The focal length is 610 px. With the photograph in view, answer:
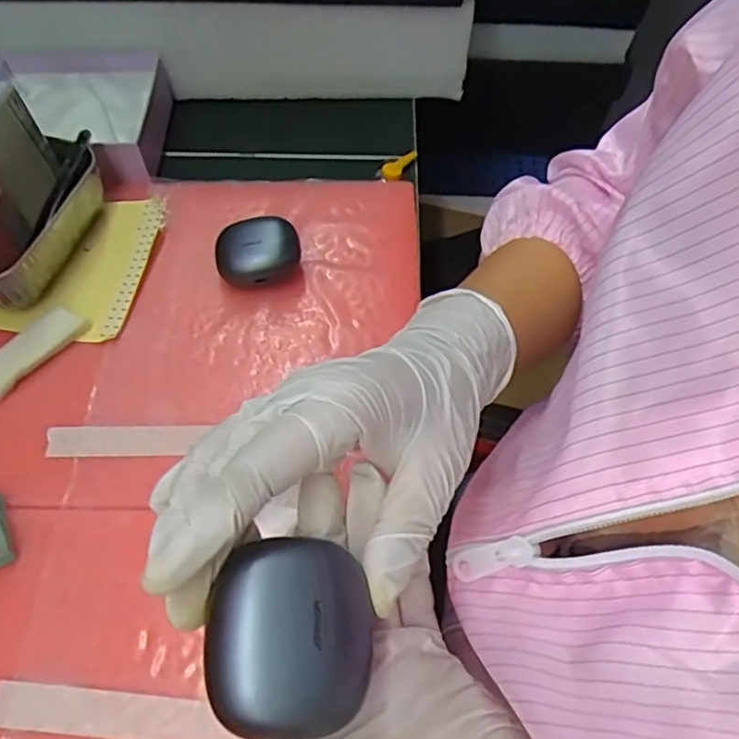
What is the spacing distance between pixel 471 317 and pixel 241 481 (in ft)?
0.44

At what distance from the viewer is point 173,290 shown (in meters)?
0.42

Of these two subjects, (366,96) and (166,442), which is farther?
(366,96)

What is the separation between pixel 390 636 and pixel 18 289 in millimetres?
320

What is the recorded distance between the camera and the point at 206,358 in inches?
15.44

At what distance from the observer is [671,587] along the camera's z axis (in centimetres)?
17.8

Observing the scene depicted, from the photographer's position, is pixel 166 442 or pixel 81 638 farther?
pixel 166 442

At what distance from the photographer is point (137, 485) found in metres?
0.35

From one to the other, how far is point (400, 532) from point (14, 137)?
368 mm

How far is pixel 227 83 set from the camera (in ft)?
1.73

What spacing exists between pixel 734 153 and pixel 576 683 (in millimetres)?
171

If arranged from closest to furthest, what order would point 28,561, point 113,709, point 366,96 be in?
point 113,709
point 28,561
point 366,96

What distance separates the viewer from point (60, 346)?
1.281 feet

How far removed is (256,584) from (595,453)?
0.12m

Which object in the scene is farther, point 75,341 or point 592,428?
point 75,341

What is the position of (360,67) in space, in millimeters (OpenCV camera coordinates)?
(-8, -256, 517)

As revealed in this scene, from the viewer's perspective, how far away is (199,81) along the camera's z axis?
1.713 feet

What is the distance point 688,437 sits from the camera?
0.19m

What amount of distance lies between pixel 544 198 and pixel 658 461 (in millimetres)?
180

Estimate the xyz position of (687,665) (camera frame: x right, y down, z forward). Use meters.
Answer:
(0.087, 0.081, 0.167)

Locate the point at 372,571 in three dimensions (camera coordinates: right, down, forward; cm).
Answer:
(0.1, 6.6, 19.8)

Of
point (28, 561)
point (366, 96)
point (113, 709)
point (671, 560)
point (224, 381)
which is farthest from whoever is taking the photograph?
point (366, 96)

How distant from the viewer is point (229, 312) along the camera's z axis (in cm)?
41.4
